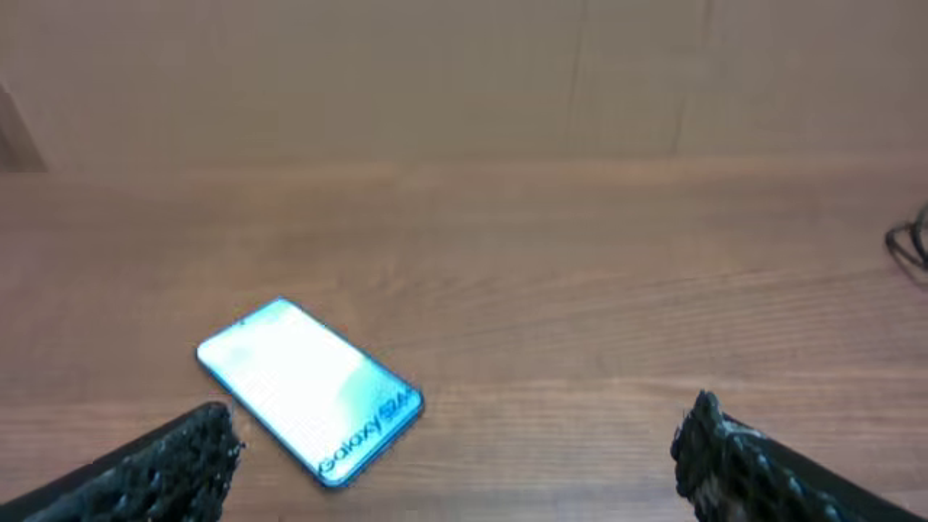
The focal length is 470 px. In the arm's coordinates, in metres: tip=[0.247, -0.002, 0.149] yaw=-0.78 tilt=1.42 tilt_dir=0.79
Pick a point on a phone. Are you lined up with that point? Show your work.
Phone: at (324, 396)
Spot straight below the gripper: below the image
Offset right in the image ≈ -0.086 m
Offset up in the image ≈ 0.131 m
Image right, in the arm's axes = (cos(yaw), sin(yaw)) = (cos(-0.78), sin(-0.78)) = (0.711, -0.703)
Image up, in the arm's axes = (-sin(yaw), cos(yaw)) = (0.703, 0.711)
Move = offset right × image right + offset up × image up = -0.086 × (0.711, -0.703) + 0.131 × (0.703, 0.711) = (0.031, 0.154) m
New position = tip + move = (0.247, -0.002) + (0.031, 0.154) = (0.278, 0.152) m
Length of the move = √(0.031² + 0.154²) = 0.157 m
Lined up (within 0.02 m)? 0.157 ≥ 0.02, so no
